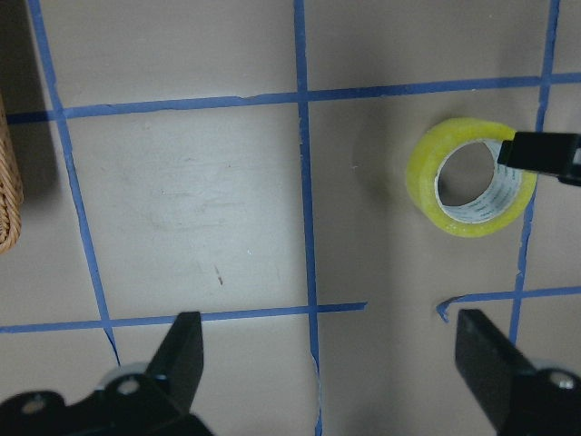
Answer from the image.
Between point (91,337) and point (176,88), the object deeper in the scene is point (91,337).
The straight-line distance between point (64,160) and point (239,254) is 173 mm.
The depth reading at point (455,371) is 490 mm.
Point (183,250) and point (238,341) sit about 114 mm from each other.
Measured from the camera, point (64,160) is 362 mm away.
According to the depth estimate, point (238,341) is 439 mm from the camera.
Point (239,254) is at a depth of 409 mm.
